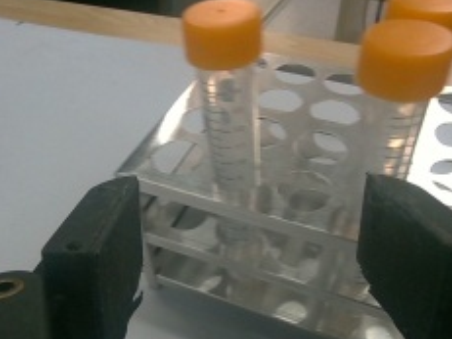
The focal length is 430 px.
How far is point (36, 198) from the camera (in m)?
0.246
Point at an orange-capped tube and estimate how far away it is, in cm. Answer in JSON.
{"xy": [433, 2], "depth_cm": 10.5}
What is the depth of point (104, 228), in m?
0.080
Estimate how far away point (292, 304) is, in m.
0.170
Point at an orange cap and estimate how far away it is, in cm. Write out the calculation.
Location: (220, 20)
Edges: (184, 34), (261, 34)
Size in the image = 261 - 184 = 77 px
Physical size ≈ 1.9 cm
Depth = focal length * physical size / size in the image = 430 * 1.9 / 77 = 10.6 cm
